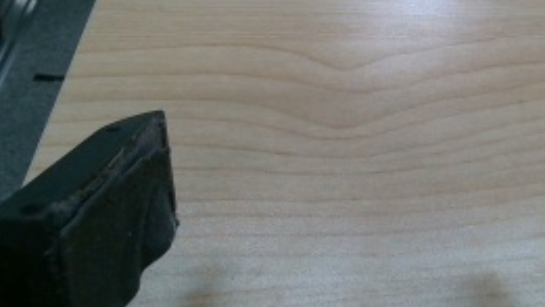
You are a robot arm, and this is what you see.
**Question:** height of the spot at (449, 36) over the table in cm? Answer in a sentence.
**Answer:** It's 0.0 cm up.

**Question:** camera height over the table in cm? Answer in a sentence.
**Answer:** The camera is at 10.4 cm.

